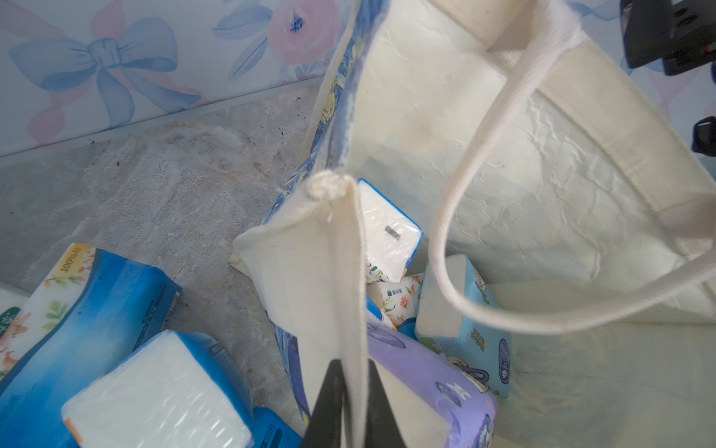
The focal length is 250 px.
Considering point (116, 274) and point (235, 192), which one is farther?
point (235, 192)

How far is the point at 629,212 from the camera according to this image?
0.153 metres

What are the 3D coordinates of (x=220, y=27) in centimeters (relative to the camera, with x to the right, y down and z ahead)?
(-17.2, -24.4, 32.5)

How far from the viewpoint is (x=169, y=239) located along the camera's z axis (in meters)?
0.300

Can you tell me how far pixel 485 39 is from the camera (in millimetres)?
140

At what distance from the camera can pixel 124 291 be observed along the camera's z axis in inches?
7.82

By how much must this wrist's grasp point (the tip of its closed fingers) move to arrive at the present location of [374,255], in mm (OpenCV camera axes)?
(20, -26, 142)

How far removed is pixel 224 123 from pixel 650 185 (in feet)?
1.470

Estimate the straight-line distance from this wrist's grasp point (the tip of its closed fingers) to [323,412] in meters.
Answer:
0.029

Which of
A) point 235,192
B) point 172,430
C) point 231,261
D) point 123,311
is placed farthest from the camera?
point 235,192

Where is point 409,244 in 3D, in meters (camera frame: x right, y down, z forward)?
(0.055, 0.015, 0.242)

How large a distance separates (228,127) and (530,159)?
1.264 feet

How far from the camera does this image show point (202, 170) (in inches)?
13.46

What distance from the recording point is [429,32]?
0.476 ft

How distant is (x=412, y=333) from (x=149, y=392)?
8.63 inches

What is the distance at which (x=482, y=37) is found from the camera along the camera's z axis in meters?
0.140

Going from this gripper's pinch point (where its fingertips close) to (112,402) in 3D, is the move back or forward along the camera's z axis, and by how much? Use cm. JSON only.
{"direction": "forward", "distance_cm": 5.2}

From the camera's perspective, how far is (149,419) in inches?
5.94

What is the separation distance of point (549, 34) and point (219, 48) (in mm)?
384

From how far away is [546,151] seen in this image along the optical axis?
0.164 m

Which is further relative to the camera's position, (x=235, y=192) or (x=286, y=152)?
(x=286, y=152)

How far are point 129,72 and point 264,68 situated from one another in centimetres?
18.2

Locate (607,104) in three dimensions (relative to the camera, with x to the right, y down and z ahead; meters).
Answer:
(0.136, -0.062, 0.133)

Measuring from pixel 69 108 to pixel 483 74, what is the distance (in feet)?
1.400

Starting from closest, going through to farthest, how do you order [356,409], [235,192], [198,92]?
[356,409] → [235,192] → [198,92]

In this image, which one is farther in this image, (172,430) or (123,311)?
(123,311)

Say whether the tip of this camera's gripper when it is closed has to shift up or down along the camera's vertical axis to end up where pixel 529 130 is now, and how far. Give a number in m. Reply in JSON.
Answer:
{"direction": "up", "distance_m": 0.109}
